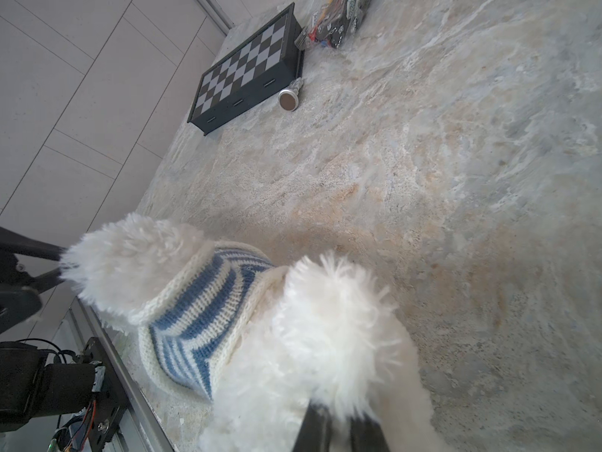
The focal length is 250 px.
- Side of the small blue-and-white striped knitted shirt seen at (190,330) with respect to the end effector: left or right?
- left
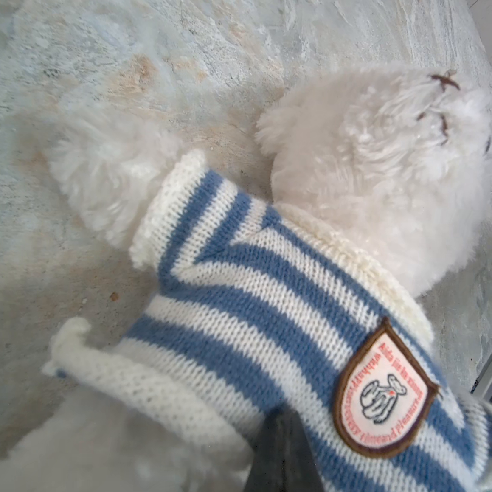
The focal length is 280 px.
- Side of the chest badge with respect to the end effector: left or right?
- right
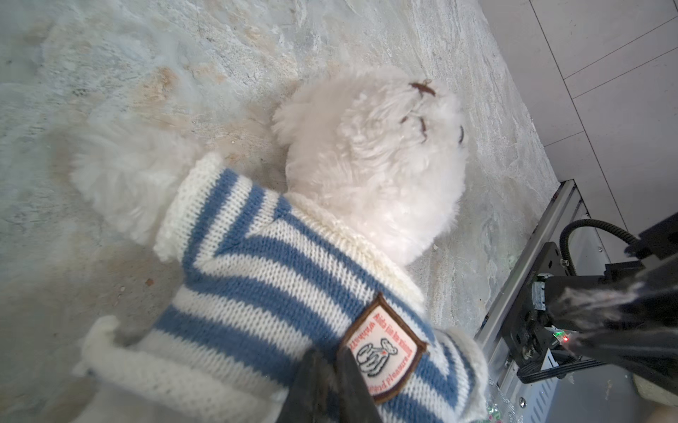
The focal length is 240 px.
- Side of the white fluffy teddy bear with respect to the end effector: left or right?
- left
